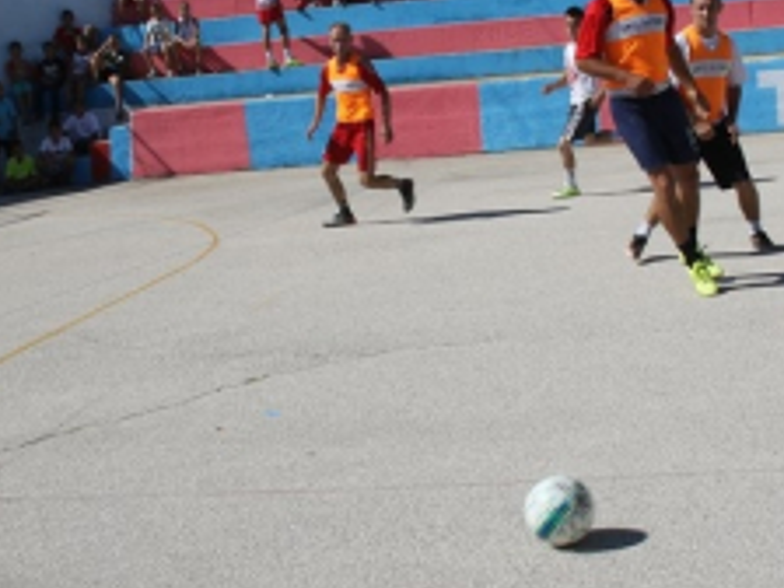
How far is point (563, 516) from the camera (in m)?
4.980
